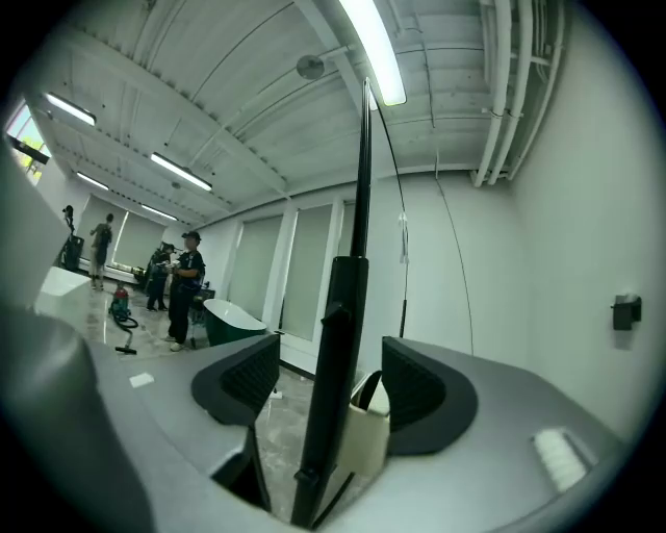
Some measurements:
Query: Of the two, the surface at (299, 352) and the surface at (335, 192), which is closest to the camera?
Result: the surface at (299, 352)
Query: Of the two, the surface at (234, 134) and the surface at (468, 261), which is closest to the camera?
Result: the surface at (468, 261)
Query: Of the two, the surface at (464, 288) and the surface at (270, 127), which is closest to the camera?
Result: the surface at (464, 288)
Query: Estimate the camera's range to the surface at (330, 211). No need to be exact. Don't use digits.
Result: two hundred twenty-six centimetres
